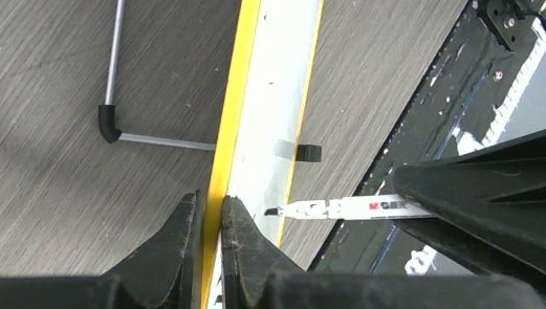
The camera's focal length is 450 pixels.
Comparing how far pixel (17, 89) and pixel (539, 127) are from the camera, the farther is pixel (539, 127).
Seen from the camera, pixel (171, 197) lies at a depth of 323 mm.
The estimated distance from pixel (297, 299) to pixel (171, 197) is 300 mm.
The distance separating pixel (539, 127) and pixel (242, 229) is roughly 556 mm.
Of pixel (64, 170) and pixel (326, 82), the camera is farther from pixel (326, 82).
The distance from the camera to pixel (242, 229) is 109 mm.
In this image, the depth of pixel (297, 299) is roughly 33 mm.
